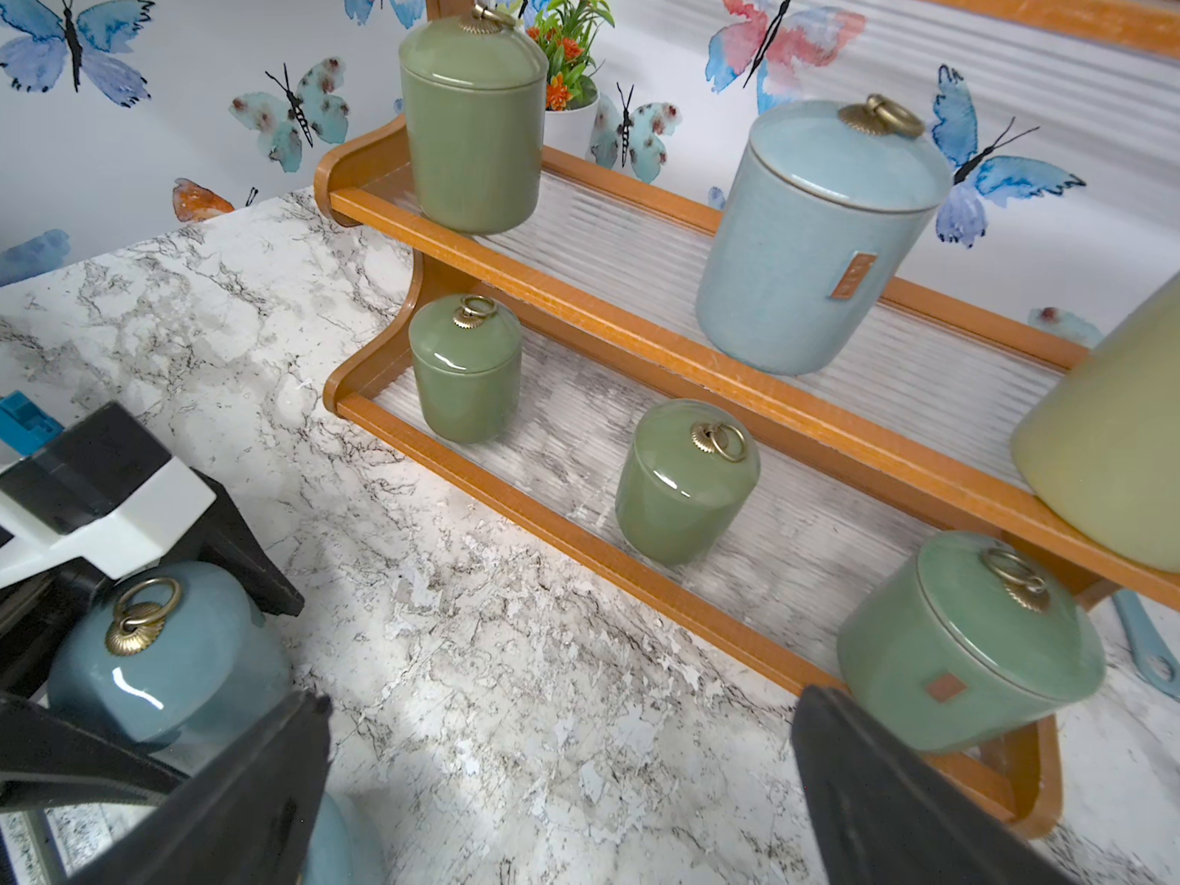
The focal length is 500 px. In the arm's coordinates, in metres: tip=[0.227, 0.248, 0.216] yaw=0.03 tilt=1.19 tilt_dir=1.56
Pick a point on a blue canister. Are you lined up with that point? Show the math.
Blue canister: at (838, 192)
Going straight down, the gripper lands at: (510, 834)
Offset right in the image ≈ 0.101 m
Offset up in the image ≈ 0.159 m
Image right, in the arm's axes = (cos(yaw), sin(yaw)) = (cos(0.03), sin(0.03)) = (1.000, 0.030)
Image up, in the arm's axes = (-sin(yaw), cos(yaw)) = (-0.030, 1.000)
Move = offset right · image right + offset up · image up = 0.101 · (1.000, 0.030) + 0.159 · (-0.030, 1.000) = (0.096, 0.162) m
New position = tip + move = (0.227, 0.248) + (0.096, 0.162) = (0.323, 0.410) m
Length of the move = √(0.096² + 0.162²) = 0.188 m
Lined up (within 0.02 m)? 0.188 ≥ 0.02, so no
